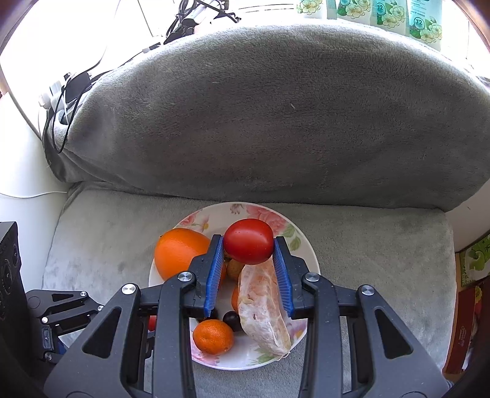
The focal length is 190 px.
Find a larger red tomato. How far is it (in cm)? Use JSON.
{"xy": [249, 239], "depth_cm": 11.0}
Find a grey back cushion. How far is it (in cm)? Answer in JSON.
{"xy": [325, 112], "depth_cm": 11.4}
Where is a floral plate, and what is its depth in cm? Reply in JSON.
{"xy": [211, 220], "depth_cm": 21.2}
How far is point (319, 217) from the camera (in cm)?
21.2
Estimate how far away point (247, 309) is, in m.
0.121
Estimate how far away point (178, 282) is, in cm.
7.3
